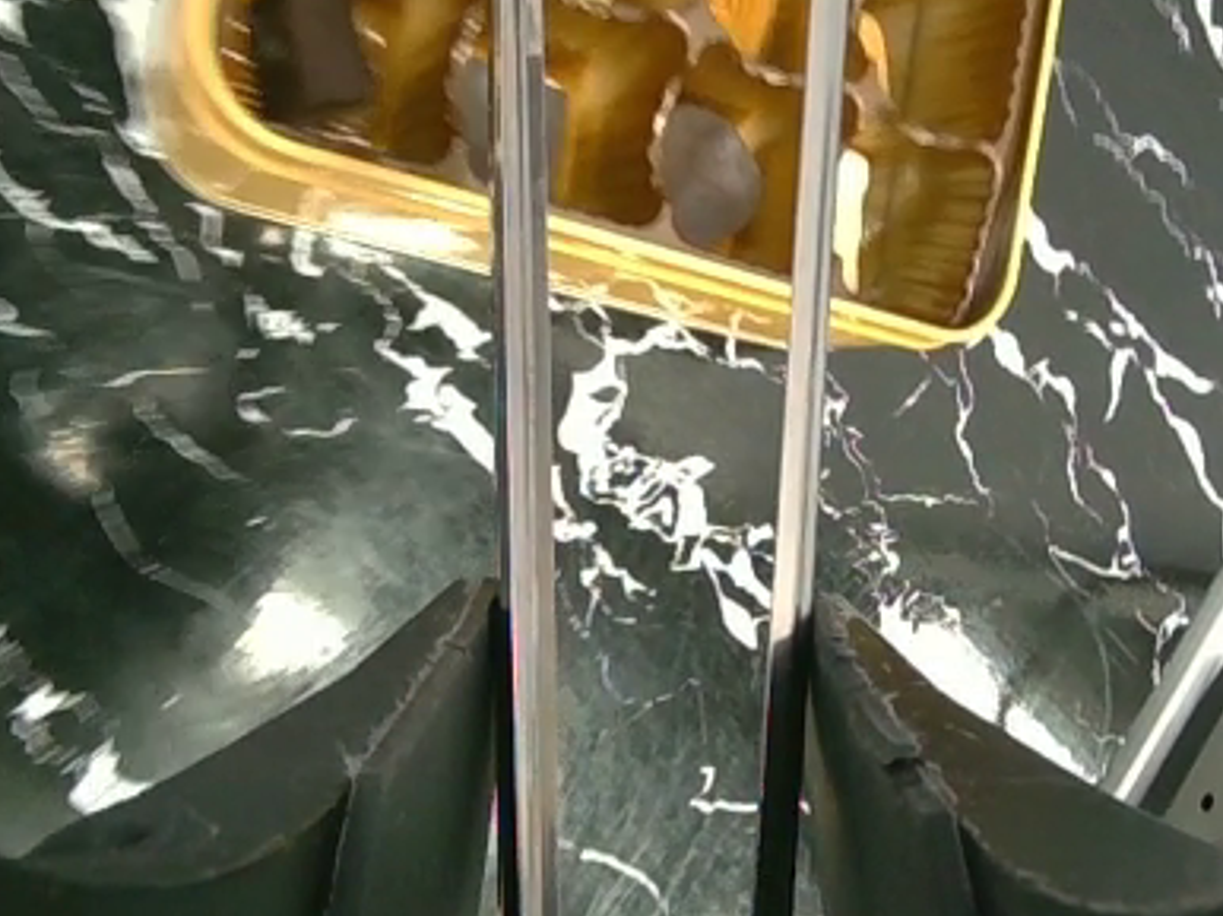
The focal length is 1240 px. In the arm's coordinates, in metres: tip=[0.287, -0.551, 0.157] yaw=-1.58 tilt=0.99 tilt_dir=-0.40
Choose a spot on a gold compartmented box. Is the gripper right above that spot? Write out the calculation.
Gold compartmented box: pixel (324, 74)
Where the gripper would land: (340, 557)
Gap right in the image ~ -0.015 m
Gap up in the image ~ 0.092 m
Image right, in the arm's axes = (cos(yaw), sin(yaw)) = (cos(-1.58), sin(-1.58)) = (-0.009, -1.000)
Image up, in the arm's axes = (-sin(yaw), cos(yaw)) = (1.000, -0.009)
Move = gap right * image right + gap up * image up = -0.015 * (-0.009, -1.000) + 0.092 * (1.000, -0.009) = (0.092, 0.014) m
New position = tip + move = (0.287, -0.551) + (0.092, 0.014) = (0.379, -0.537) m
Distance to move = sqrt(0.092**2 + 0.014**2) = 0.093 m
Lined up (within 0.02 m)? 0.093 >= 0.02, so no
